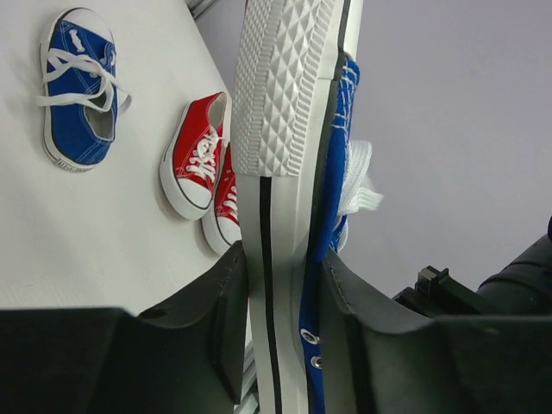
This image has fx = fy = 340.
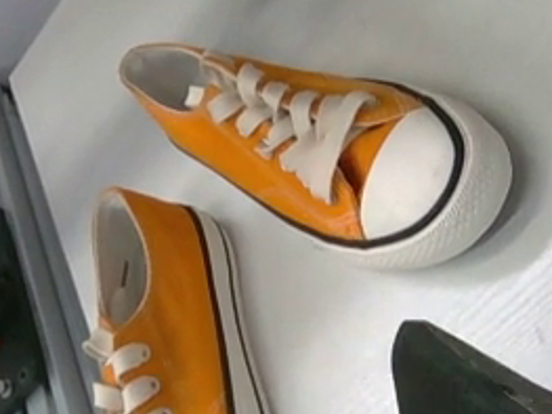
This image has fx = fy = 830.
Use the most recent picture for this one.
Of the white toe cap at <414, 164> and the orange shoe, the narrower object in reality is the white toe cap.
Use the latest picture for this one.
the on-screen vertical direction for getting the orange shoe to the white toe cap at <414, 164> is up
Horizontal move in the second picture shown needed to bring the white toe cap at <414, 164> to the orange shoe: left.
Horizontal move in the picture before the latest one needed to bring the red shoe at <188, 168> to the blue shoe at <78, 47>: left.
